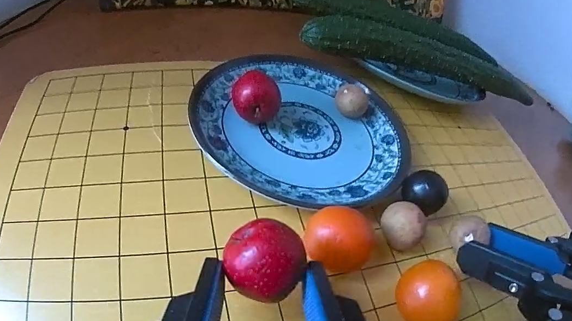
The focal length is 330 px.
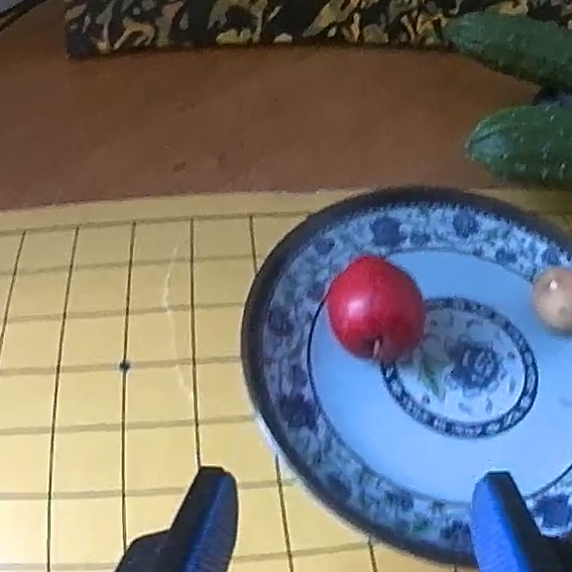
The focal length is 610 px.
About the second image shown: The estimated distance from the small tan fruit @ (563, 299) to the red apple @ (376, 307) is 7.1 cm.
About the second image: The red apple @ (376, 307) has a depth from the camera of 18.2 cm.
